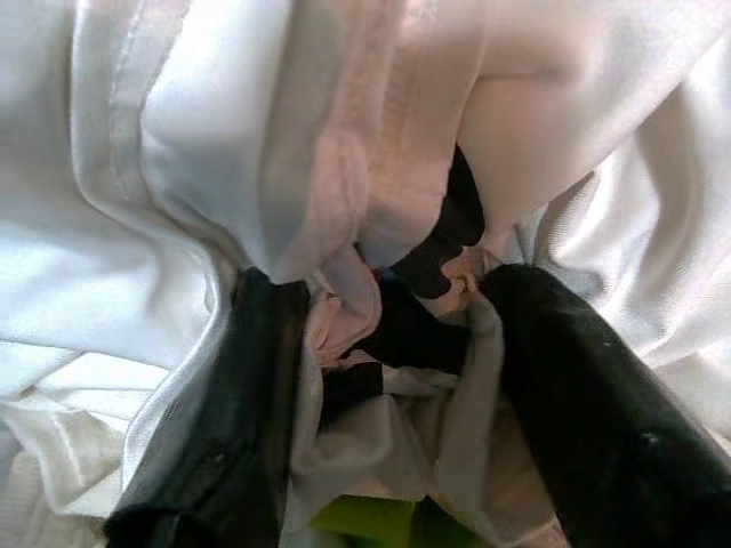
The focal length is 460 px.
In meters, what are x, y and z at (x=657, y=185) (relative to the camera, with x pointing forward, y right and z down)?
(0.082, 0.053, -0.015)

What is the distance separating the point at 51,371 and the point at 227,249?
56mm

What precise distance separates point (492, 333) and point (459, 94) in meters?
0.042

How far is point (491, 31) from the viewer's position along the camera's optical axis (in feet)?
0.204

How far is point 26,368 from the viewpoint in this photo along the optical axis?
3.90 inches

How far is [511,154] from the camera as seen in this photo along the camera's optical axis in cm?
7.4

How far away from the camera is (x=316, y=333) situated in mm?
82

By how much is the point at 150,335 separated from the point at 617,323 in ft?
0.298

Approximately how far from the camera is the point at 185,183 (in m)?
0.069

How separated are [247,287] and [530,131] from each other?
0.053 metres

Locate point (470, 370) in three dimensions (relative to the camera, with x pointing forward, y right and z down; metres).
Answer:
(0.086, 0.020, 0.019)

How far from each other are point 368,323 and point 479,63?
0.154ft

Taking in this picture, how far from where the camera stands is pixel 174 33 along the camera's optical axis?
61mm

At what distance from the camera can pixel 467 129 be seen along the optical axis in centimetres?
7.1

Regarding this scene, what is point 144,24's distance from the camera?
60 mm

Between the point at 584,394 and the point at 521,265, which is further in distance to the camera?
the point at 521,265

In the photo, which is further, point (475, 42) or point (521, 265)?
point (521, 265)

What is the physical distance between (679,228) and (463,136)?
46 mm

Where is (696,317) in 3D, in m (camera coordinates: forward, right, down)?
(0.090, 0.066, 0.010)

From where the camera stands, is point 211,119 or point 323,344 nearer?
point 211,119

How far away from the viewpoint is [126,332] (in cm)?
8.9
